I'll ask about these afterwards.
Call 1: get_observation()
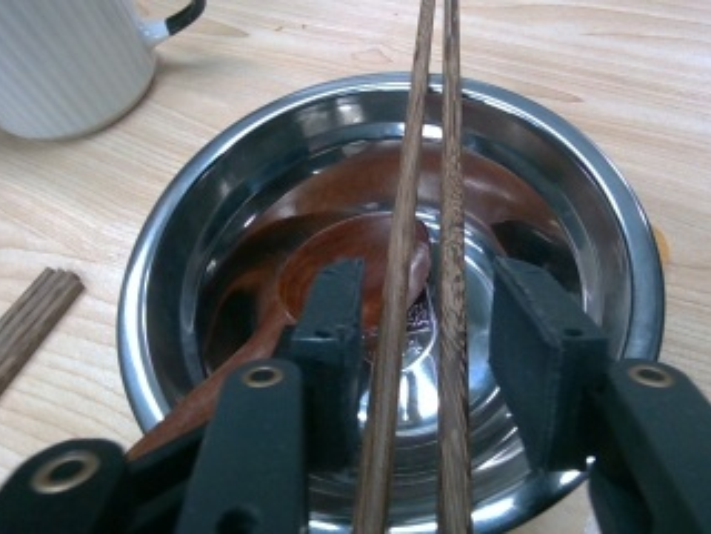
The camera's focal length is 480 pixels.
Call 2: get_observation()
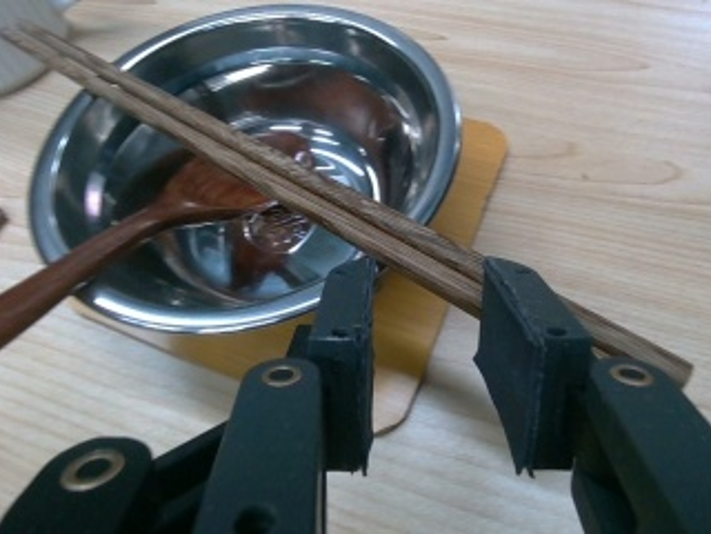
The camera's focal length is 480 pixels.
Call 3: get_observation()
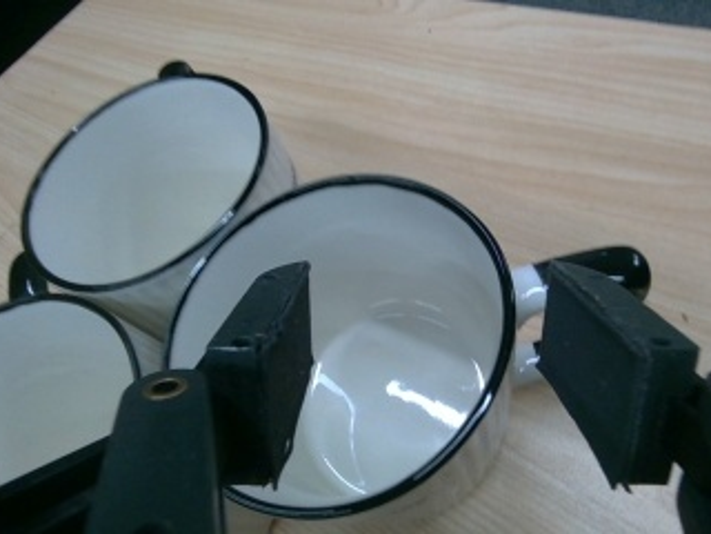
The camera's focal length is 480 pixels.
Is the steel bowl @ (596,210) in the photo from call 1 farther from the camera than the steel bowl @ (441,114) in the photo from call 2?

No

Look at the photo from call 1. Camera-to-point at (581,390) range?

~71 mm

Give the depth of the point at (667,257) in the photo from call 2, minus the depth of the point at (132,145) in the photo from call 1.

-64 mm

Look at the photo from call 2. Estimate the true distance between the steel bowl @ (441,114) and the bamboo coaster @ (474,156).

~56 mm

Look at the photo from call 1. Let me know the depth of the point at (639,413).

~59 mm

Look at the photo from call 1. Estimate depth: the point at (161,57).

~265 mm

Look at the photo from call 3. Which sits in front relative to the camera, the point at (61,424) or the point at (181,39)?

The point at (61,424)

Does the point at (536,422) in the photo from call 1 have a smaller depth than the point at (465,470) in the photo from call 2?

Yes

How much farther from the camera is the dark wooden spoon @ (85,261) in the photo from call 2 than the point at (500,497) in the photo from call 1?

47 mm

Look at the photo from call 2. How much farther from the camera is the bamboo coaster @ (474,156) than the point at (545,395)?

~128 mm

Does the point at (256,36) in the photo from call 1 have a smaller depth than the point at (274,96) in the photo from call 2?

No

